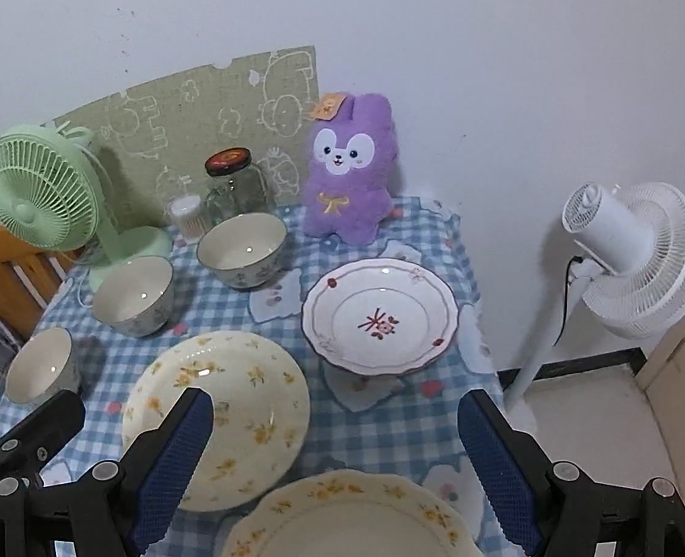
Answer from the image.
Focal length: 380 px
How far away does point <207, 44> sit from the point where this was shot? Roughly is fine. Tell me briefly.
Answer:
That's 456 millimetres.
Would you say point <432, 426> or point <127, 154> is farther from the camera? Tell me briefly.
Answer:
Point <127, 154> is more distant.
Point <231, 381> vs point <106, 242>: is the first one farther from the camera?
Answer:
nope
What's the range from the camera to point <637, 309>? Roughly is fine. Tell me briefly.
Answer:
459 millimetres, roughly.
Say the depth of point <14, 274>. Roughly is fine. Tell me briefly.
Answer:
I'd estimate 701 millimetres.
